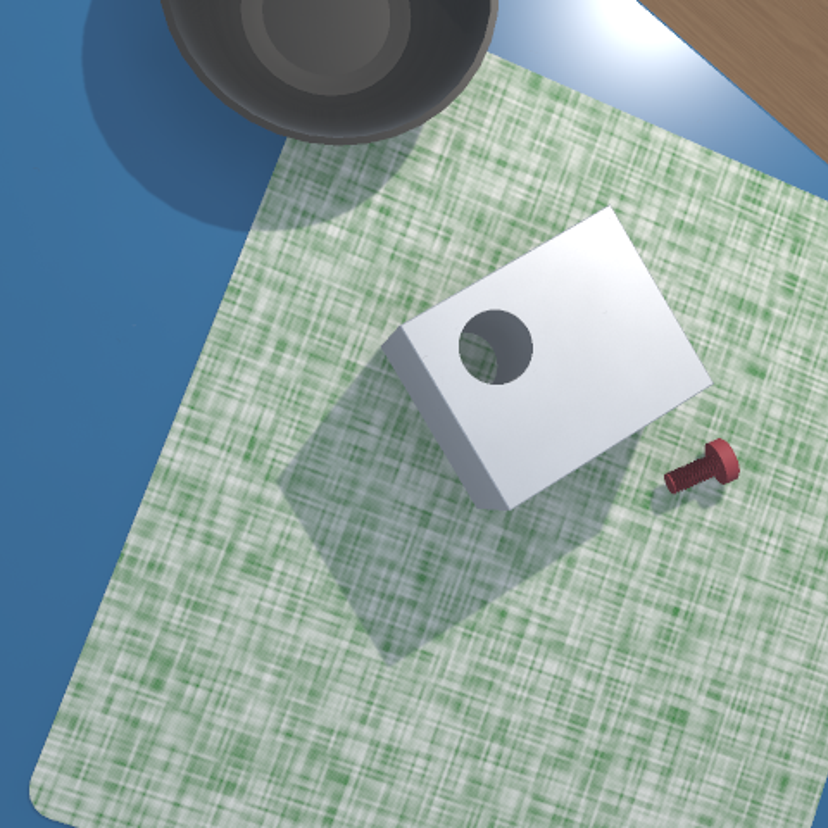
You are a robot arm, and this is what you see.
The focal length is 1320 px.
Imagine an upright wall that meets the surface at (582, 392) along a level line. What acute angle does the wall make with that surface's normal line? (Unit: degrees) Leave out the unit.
0
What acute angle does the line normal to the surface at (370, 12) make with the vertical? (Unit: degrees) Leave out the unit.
0
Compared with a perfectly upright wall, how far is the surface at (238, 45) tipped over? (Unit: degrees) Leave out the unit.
53
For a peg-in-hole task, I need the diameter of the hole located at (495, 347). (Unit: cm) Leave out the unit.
2.8
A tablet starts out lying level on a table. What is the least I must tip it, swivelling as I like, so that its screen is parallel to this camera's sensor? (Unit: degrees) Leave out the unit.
8
